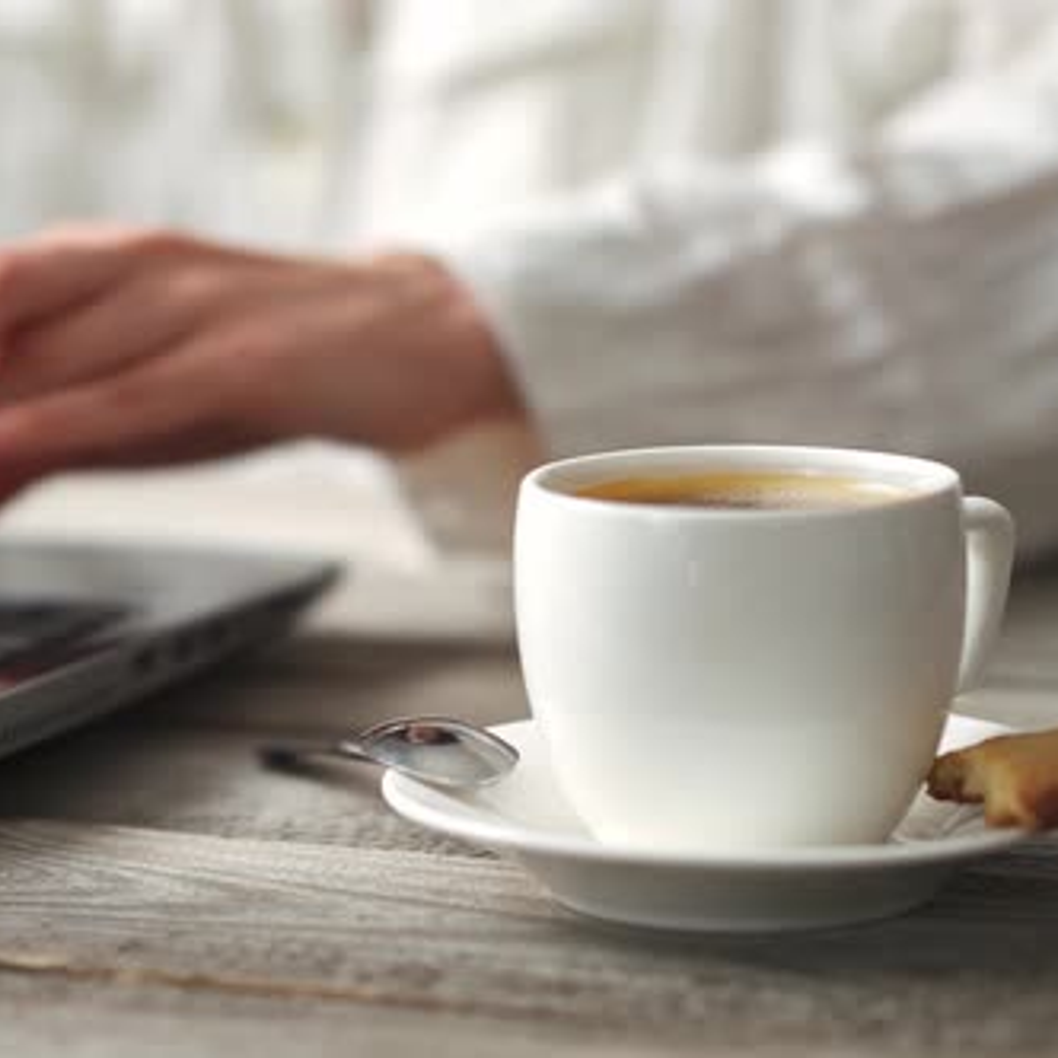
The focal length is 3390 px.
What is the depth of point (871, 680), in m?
0.645
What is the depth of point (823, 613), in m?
0.637
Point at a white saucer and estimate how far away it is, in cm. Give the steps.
Location: (709, 871)
Edges: (390, 801), (1021, 839)
Apparent size = sqrt((1021 - 390)^2 + (839 - 801)^2) = 632 px
Actual size ≈ 12.3 cm
Depth = focal length * actual size / apparent size = 3390 * 12.3 / 632 = 66.0 cm
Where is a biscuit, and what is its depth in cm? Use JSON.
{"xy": [1050, 772], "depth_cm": 66.0}
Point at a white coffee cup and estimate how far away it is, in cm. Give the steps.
Location: (753, 645)
Edges: (524, 670), (1002, 613)
Apparent size = sqrt((1002 - 524)^2 + (670 - 613)^2) = 481 px
Actual size ≈ 9.2 cm
Depth = focal length * actual size / apparent size = 3390 * 9.2 / 481 = 64.8 cm
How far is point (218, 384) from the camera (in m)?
0.973
